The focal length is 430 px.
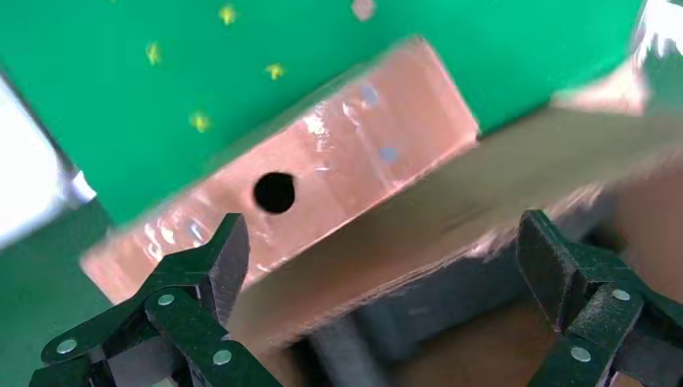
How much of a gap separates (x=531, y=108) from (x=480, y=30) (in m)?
0.084

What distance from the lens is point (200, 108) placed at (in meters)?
0.355

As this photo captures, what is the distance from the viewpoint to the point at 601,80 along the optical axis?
1.228 feet

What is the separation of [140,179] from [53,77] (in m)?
0.099

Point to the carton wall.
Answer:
(487,196)

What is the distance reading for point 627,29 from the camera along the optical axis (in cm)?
36.3

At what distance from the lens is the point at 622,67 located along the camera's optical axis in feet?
1.218

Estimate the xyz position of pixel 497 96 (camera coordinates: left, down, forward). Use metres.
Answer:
(-0.139, -0.086, 0.378)

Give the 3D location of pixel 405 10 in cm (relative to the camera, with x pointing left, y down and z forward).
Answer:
(-5.2, -14.9, 34.9)

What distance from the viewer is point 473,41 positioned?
1.191 ft

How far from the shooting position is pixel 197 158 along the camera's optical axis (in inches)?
14.39

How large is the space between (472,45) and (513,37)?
0.037m

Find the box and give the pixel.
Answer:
(329, 176)

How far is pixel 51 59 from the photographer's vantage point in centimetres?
33.6

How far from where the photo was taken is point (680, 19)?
35.9 cm

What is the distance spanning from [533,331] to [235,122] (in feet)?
1.215
